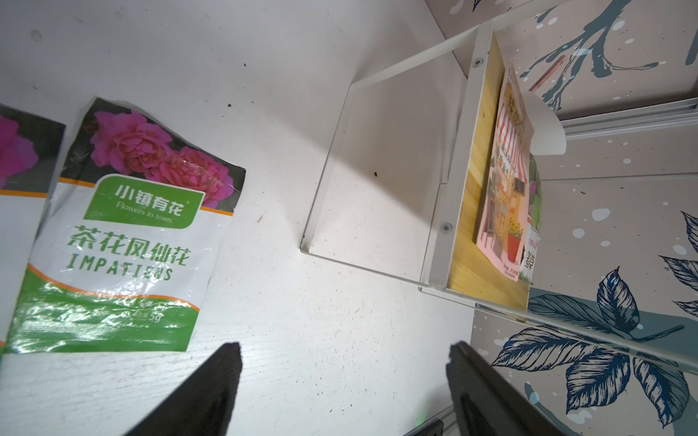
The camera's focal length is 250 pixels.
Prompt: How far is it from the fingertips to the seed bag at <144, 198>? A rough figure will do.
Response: 0.17 metres

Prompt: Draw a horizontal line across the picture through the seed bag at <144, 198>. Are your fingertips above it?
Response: no

